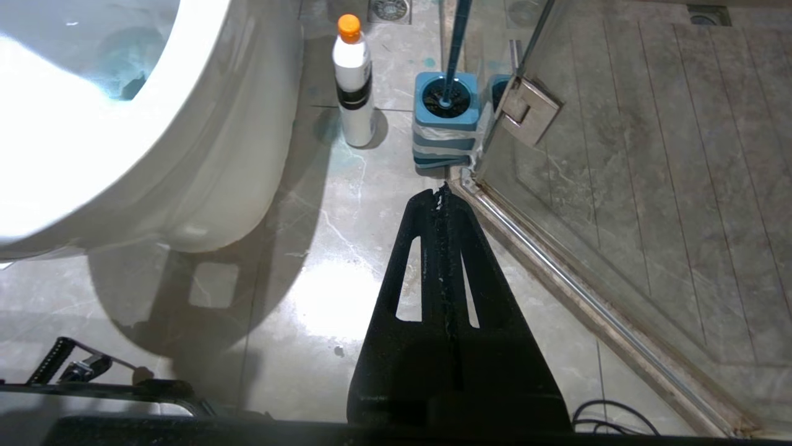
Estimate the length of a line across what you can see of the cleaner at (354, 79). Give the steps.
Actual size ≈ 5.5 cm
Endpoints: (336, 82), (371, 78)
Size in the image = √((371 − 336)² + (82 − 78)²) = 35 px
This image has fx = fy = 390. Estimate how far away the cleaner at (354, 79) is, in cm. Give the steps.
Distance from the camera = focal length × actual size ÷ size in the image = 390 × 5.5 ÷ 35 = 61.3 cm
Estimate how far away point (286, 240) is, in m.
0.72
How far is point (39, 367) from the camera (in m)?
0.63
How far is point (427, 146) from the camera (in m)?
0.66
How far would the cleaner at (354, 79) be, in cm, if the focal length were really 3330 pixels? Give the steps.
Distance from the camera = focal length × actual size ÷ size in the image = 3330 × 5.5 ÷ 35 = 523.3 cm
